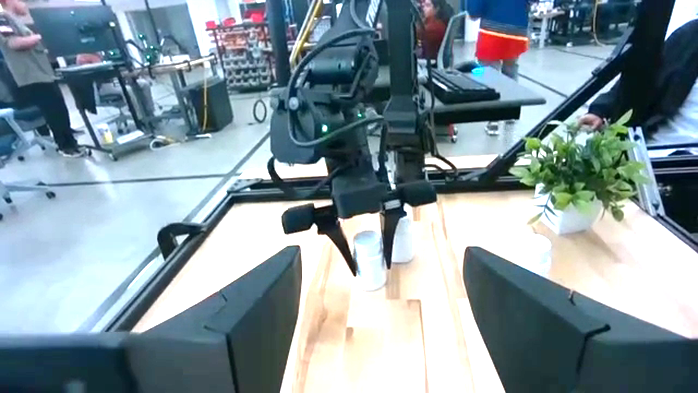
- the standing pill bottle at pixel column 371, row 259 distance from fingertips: 338 mm
